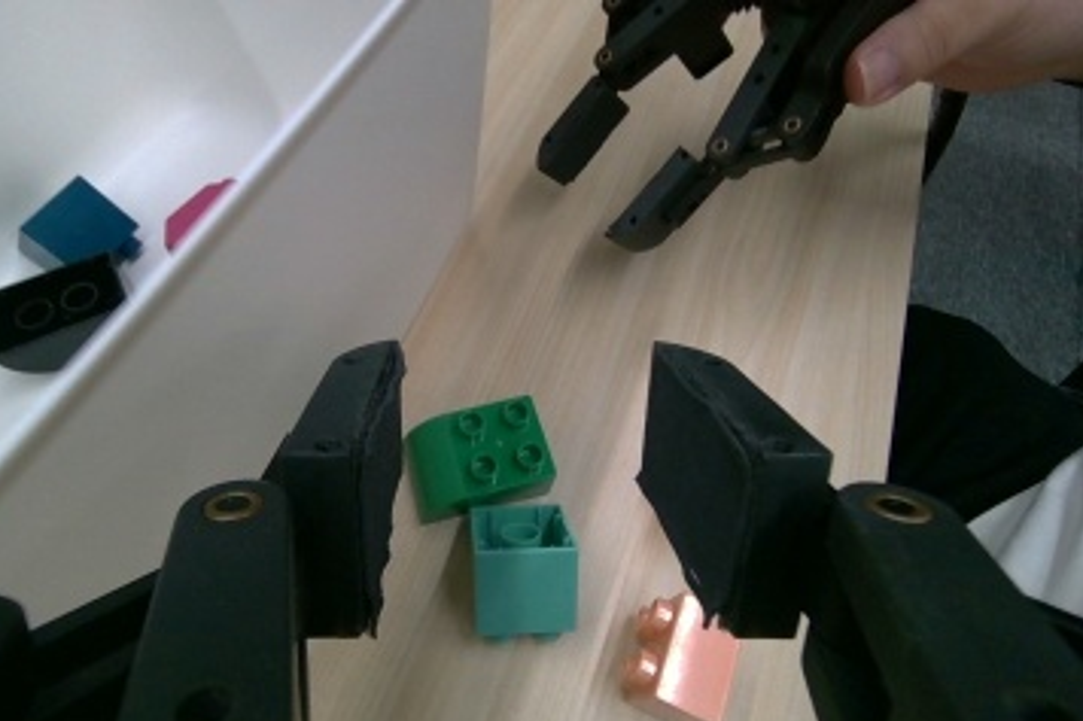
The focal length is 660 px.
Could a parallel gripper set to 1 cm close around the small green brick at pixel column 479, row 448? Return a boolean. False
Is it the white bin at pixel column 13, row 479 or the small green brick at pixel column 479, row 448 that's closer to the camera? The white bin
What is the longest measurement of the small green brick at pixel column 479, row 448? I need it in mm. 48 mm
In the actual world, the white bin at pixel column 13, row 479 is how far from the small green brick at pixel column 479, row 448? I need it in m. 0.151 m
